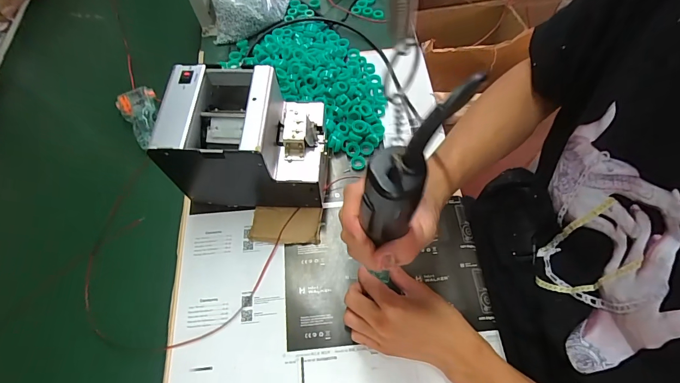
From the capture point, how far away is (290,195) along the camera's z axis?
1.518 ft

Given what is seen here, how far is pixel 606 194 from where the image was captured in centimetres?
32.2

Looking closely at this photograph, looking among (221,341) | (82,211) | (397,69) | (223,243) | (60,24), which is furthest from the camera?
(82,211)

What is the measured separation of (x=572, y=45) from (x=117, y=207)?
3.282 ft

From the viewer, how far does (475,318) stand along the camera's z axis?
43.6 centimetres

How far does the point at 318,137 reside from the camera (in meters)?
0.476

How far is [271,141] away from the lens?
45.8 centimetres

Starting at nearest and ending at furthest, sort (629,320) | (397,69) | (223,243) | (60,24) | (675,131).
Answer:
(675,131) → (629,320) → (223,243) → (397,69) → (60,24)

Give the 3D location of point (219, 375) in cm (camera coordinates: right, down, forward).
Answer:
(-14.0, 21.3, 41.4)

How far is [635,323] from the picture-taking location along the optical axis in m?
0.291

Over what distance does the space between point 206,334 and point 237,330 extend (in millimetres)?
37

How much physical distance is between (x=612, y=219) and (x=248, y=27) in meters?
0.610

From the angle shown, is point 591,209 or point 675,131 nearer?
point 675,131

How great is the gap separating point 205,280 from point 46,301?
22.53 inches

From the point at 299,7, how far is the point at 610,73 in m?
0.559

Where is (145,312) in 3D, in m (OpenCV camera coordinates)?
(-0.486, 0.302, 0.892)

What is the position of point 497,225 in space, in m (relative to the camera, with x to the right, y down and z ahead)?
(0.231, 0.050, 0.525)

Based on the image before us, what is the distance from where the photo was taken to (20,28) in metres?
0.708

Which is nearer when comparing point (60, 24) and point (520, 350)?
point (520, 350)

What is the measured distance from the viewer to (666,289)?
26.1 cm

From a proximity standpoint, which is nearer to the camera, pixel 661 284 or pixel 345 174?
pixel 661 284

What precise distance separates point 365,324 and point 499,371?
14.1cm

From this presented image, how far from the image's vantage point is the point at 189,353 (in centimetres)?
42.0
